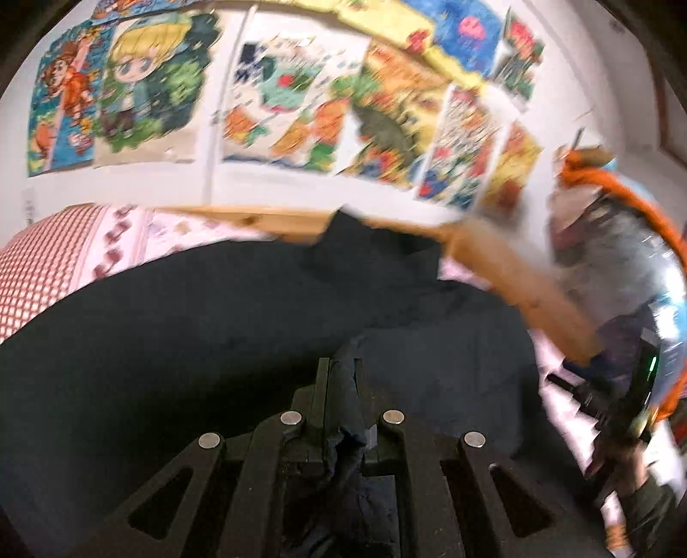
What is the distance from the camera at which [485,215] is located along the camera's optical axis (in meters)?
0.85

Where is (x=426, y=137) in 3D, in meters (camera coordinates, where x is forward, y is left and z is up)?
(0.582, -0.230, 0.426)

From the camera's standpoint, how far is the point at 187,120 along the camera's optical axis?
373mm

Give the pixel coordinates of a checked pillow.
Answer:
[39, 257]

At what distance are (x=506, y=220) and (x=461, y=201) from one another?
332mm

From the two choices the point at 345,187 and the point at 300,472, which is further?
the point at 345,187

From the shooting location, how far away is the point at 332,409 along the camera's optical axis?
0.269ft

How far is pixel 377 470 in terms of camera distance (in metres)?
0.07

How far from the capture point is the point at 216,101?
1.217ft

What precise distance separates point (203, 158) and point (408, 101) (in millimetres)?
493

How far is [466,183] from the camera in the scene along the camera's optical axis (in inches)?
28.71

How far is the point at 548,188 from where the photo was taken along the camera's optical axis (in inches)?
34.00

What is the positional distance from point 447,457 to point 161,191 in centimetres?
62.7

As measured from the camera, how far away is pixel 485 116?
574 millimetres

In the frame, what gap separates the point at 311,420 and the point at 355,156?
2.025ft

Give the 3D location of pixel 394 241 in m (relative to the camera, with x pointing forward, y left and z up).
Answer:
(0.439, -0.093, 0.097)

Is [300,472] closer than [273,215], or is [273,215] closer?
[300,472]

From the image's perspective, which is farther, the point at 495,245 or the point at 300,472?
the point at 495,245
